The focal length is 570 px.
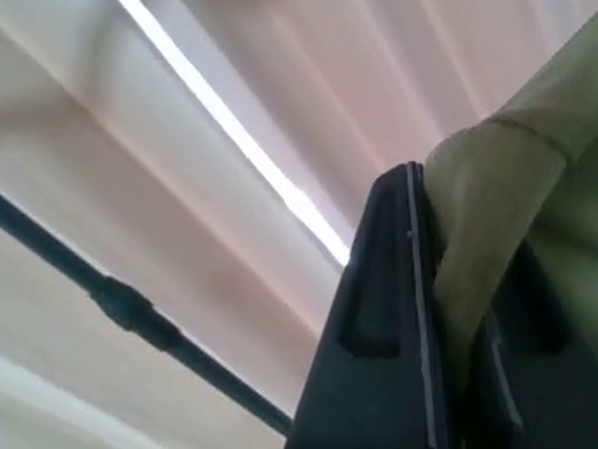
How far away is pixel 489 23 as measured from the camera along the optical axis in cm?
70.5

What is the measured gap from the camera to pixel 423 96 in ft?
2.39

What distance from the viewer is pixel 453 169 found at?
0.11 m

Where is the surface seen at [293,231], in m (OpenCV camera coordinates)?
(-0.004, 0.008, 0.752)

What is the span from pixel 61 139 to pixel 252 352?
415 mm

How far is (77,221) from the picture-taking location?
0.68 m

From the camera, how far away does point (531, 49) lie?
739mm

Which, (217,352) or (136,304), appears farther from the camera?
(217,352)

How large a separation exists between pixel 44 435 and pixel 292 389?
366mm

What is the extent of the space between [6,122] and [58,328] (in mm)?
284

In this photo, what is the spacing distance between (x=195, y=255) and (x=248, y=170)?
165 mm

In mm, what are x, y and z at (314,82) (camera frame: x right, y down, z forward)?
(21, -173, 691)

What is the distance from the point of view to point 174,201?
2.445 ft

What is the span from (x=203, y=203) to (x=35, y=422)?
431 millimetres

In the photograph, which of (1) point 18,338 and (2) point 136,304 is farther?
(1) point 18,338

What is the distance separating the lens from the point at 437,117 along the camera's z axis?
0.76 meters

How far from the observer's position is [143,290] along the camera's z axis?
74.9cm

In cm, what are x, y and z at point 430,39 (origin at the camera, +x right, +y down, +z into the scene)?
(16.7, -23.6, 70.1)

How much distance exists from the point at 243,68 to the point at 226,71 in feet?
0.07

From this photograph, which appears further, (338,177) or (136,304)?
(338,177)

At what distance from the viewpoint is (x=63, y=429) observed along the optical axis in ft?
3.02
